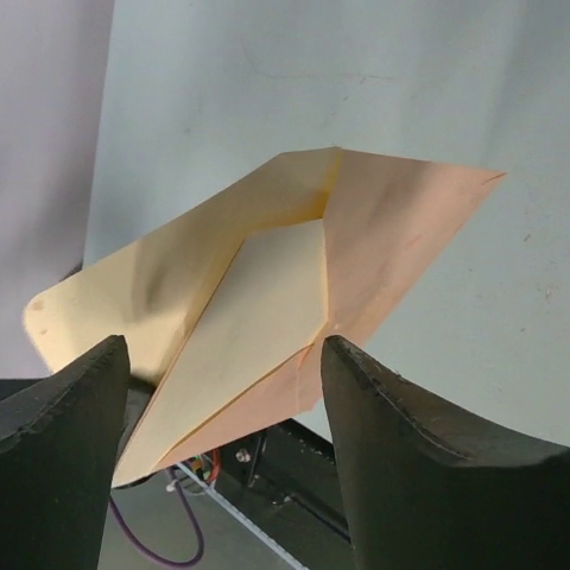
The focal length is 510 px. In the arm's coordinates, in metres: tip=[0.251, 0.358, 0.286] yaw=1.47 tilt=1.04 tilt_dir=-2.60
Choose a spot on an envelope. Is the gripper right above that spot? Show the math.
Envelope: pixel (285, 266)
Where the gripper would land: (261, 337)
Error right in the image: about 0.011 m
Error up in the image: about 0.023 m
Image right, in the arm's axes = (cos(yaw), sin(yaw)) = (cos(1.47), sin(1.47)) = (0.101, 0.995)
Image up, in the arm's axes = (-sin(yaw), cos(yaw)) = (-0.995, 0.101)
Move = error right * image right + error up * image up = 0.011 * (0.101, 0.995) + 0.023 * (-0.995, 0.101) = (-0.022, 0.013) m
New position = tip + move = (0.251, 0.358) + (-0.022, 0.013) = (0.229, 0.371) m
Length of the move = sqrt((-0.022)^2 + 0.013^2) = 0.026 m
Lined up (within 0.02 m)? 0.026 >= 0.02, so no
